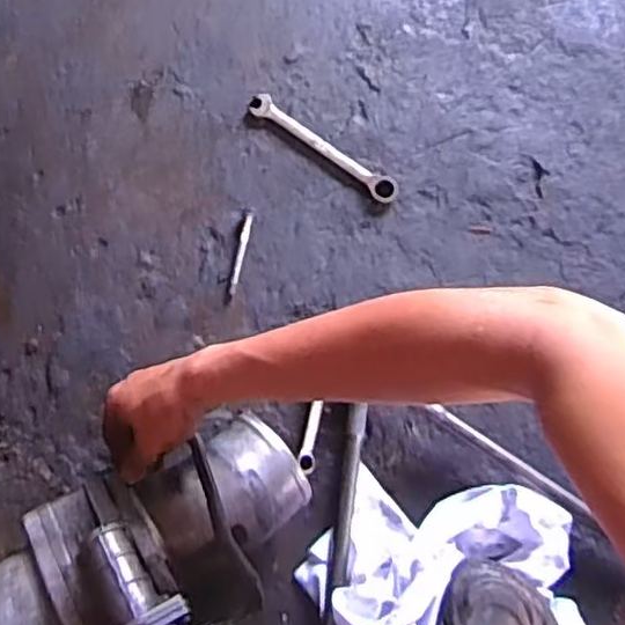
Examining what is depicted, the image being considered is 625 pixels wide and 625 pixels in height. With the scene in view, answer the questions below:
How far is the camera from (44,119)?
2.361ft

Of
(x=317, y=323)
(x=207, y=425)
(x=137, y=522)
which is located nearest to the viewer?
(x=317, y=323)

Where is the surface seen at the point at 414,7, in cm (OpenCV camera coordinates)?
(11.0, -32.8, 77.7)

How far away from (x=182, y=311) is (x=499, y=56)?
0.426m

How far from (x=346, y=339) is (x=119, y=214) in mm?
331

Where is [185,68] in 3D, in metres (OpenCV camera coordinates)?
(-0.132, -0.255, 0.742)

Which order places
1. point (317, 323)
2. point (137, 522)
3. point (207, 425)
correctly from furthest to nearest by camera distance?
point (207, 425), point (137, 522), point (317, 323)

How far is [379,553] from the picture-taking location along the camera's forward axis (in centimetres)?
67.9

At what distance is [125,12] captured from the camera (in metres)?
0.743

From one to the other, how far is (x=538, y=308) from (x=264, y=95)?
0.421m

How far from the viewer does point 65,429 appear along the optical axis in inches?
26.98

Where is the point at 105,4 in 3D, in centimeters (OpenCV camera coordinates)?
(-22.1, -33.0, 74.1)

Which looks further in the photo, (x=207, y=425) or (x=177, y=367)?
(x=207, y=425)

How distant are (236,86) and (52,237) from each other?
0.801 ft

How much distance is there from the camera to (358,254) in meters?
0.731

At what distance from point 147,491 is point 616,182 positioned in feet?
1.757

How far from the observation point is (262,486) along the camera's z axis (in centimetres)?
60.2

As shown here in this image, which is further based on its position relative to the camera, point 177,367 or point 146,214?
point 146,214

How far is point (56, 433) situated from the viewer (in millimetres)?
684

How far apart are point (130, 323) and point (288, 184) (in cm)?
20.8

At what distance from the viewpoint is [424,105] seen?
0.760 metres

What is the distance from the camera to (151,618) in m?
0.519

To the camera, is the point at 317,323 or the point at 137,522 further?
the point at 137,522
